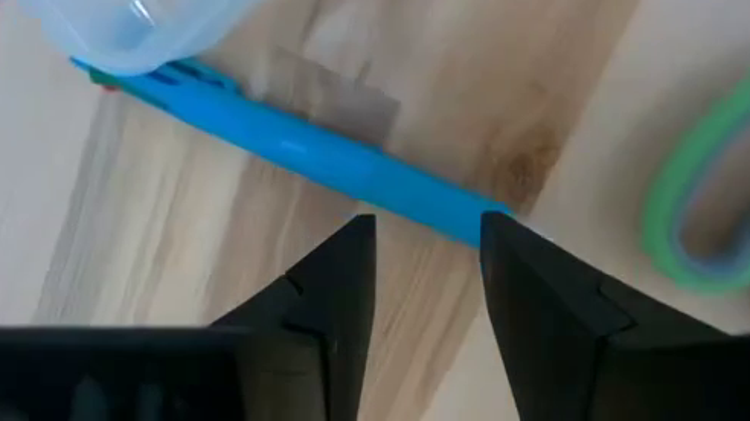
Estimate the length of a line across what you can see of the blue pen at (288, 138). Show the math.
Real span ~ 1.4 cm
Edge pixels: (276, 165), (298, 118)
Span in pixels = sqrt((298 - 276)**2 + (165 - 118)**2) = 52 px
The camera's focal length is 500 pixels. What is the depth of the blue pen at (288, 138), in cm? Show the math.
Depth = focal length * real span / span in pixels = 500 * 1.4 / 52 = 13.5 cm
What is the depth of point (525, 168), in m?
0.13
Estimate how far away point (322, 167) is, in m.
0.13
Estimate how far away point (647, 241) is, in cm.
12.8
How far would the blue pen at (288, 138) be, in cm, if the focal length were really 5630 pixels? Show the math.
Depth = focal length * real span / span in pixels = 5630 * 1.4 / 52 = 151.6 cm
